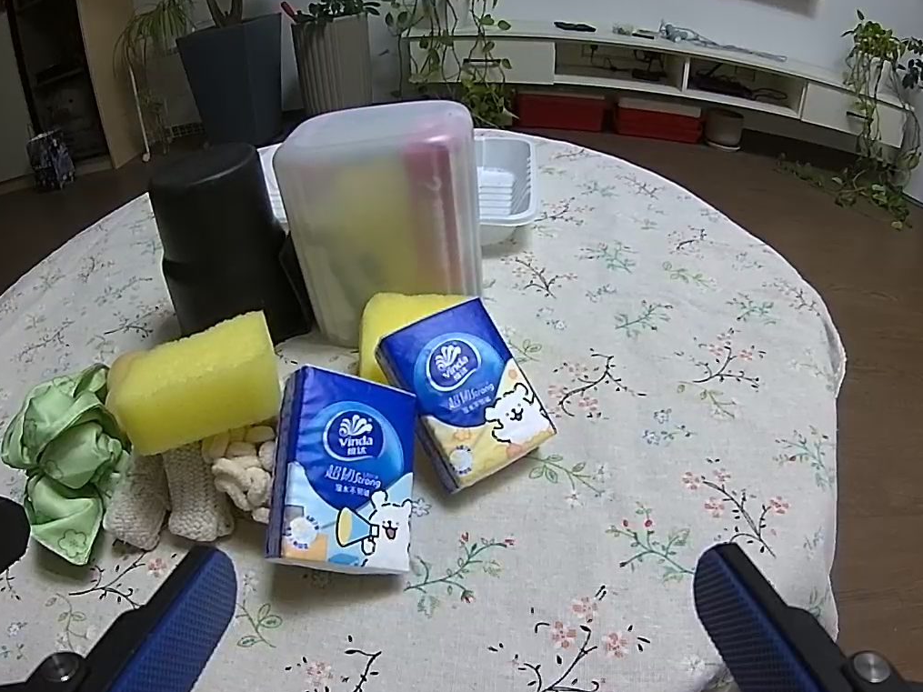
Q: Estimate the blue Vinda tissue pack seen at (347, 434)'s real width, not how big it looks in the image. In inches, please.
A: Side to side, the width of the blue Vinda tissue pack seen at (347, 434) is about 2.0 in.
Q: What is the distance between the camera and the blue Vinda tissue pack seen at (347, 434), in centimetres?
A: The blue Vinda tissue pack seen at (347, 434) lies at roughly 20.1 cm from the camera.
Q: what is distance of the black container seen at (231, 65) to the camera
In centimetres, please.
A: The range from the camera to the black container seen at (231, 65) is 165.1 cm.
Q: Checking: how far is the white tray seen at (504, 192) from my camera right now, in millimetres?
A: In camera coordinates, the white tray seen at (504, 192) has a depth of 470 mm.
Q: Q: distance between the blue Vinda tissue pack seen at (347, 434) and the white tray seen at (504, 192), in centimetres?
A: The blue Vinda tissue pack seen at (347, 434) and the white tray seen at (504, 192) are 34.0 cm apart.
